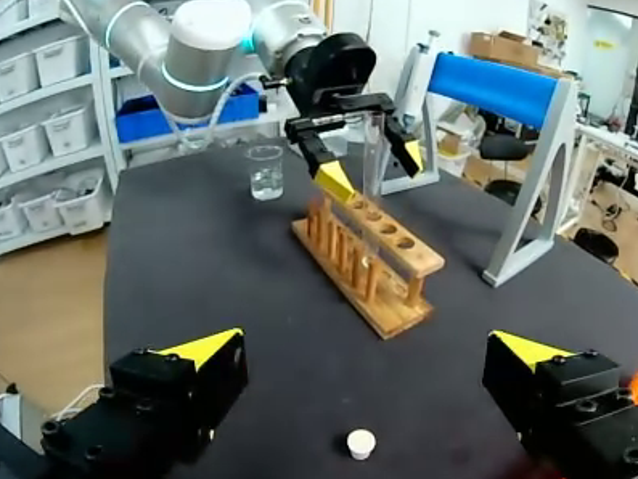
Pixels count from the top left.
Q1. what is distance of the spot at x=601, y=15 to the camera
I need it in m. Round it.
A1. About 3.1 m

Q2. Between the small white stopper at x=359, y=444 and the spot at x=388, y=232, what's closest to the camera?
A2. The small white stopper at x=359, y=444

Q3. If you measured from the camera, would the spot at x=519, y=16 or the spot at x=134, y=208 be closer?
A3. The spot at x=134, y=208

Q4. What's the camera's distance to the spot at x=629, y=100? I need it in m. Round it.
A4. About 3.3 m

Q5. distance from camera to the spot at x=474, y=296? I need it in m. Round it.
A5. About 0.4 m

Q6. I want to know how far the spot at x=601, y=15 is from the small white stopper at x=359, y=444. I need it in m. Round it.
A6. About 6.6 m

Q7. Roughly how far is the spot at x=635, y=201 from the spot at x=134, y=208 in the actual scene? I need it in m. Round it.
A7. About 3.8 m

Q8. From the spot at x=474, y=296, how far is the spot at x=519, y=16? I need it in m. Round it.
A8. About 4.3 m

